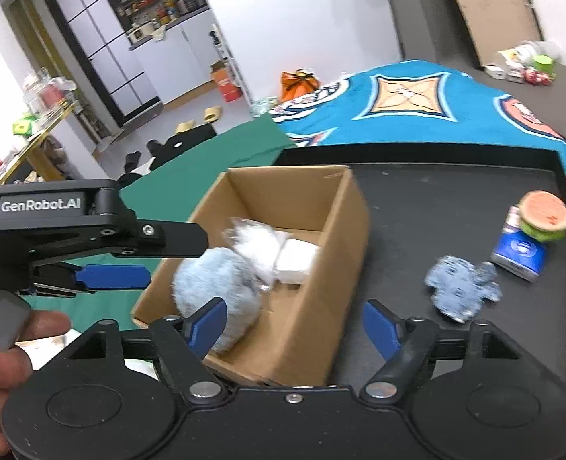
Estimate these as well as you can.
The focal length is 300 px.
Checking: how far is the fluffy blue-grey plush seen at (x=217, y=284) from my camera right now in m? Leave out the unit.
Answer: 0.252
Which has the lower depth value, the open cardboard box seen at (x=346, y=223) or the black mat seen at (x=446, y=191)?
Answer: open cardboard box
Estimate the camera's range to the blue carton seen at (x=521, y=252). (Unit: m) Leave out the unit.
Answer: 0.226
How far is the small denim toy seen at (x=462, y=288) located from the white soft block seen at (x=298, y=260) in m? Leave out the unit.
Answer: 0.165
distance from the fluffy blue-grey plush seen at (x=217, y=284) to the spot at pixel (x=75, y=313) in m? Leave out the unit.
Answer: 0.422
